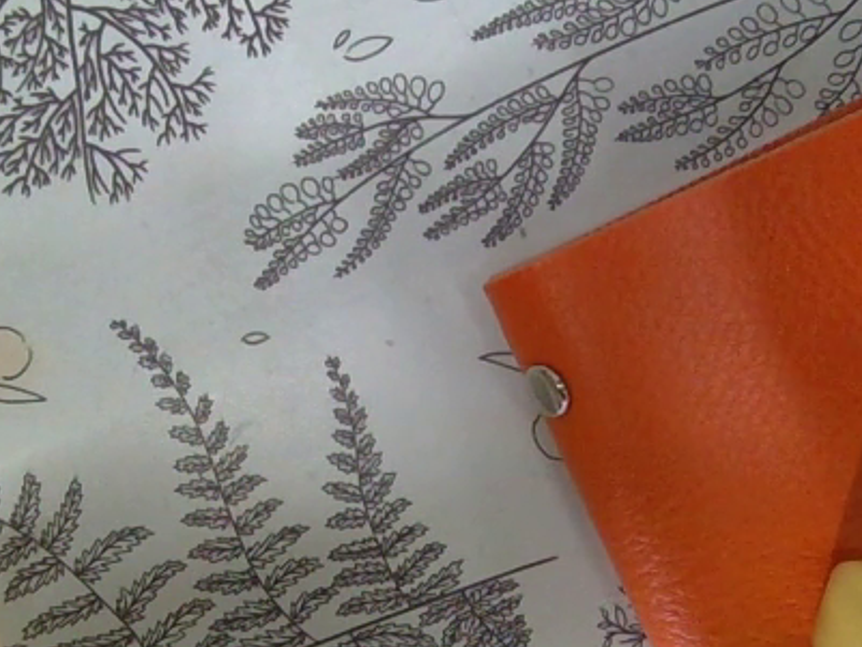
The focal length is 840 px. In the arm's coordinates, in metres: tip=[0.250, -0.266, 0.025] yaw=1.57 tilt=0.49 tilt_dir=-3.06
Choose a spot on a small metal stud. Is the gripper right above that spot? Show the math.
Small metal stud: at (551, 394)
Where the gripper would land: (409, 580)
Offset right in the image: about 0.017 m
Offset up in the image: about 0.024 m
Image right, in the arm's axes = (cos(yaw), sin(yaw)) = (cos(1.57), sin(1.57)) = (0.001, 1.000)
Image up, in the arm's axes = (-sin(yaw), cos(yaw)) = (-1.000, 0.001)
Move = offset right * image right + offset up * image up = 0.017 * (0.001, 1.000) + 0.024 * (-1.000, 0.001) = (-0.024, 0.017) m
Target = tip + move = (0.250, -0.266) + (-0.024, 0.017) = (0.226, -0.249) m
Length of the move = sqrt((-0.024)^2 + 0.017^2) = 0.029 m
Lined up (within 0.02 m)? 0.029 >= 0.02, so no
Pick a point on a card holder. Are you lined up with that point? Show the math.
Card holder: at (772, 370)
Where the gripper would land: (409, 580)
Offset right in the image: about 0.041 m
Offset up in the image: about 0.027 m
Image right, in the arm's axes = (cos(yaw), sin(yaw)) = (cos(1.57), sin(1.57)) = (0.001, 1.000)
Image up, in the arm's axes = (-sin(yaw), cos(yaw)) = (-1.000, 0.001)
Move = offset right * image right + offset up * image up = 0.041 * (0.001, 1.000) + 0.027 * (-1.000, 0.001) = (-0.027, 0.041) m
Target = tip + move = (0.250, -0.266) + (-0.027, 0.041) = (0.223, -0.225) m
Length of the move = sqrt((-0.027)^2 + 0.041^2) = 0.049 m
Lined up (within 0.02 m)? 0.049 >= 0.02, so no
